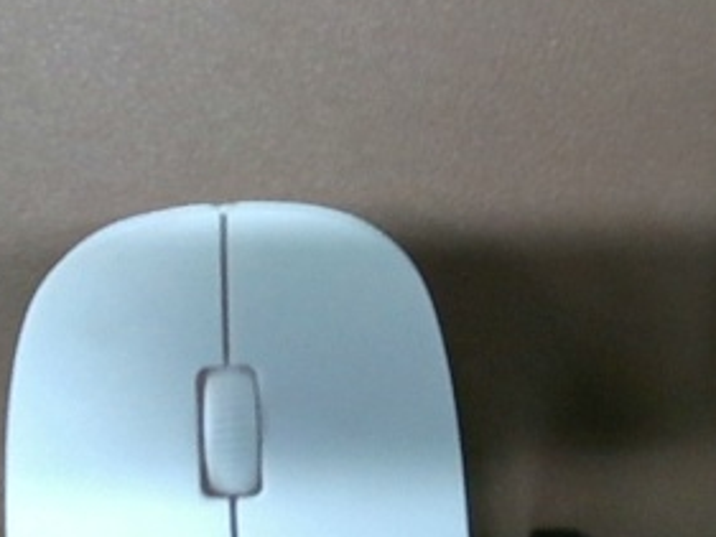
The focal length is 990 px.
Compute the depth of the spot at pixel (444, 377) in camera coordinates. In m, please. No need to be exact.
0.13 m
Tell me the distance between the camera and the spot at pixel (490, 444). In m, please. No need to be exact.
0.15 m
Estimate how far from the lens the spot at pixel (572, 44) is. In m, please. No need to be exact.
0.14 m
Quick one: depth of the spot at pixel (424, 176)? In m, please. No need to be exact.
0.14 m
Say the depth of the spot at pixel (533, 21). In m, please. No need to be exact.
0.14 m
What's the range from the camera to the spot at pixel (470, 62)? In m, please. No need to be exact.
0.14 m
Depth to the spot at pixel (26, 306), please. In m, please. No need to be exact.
0.14 m
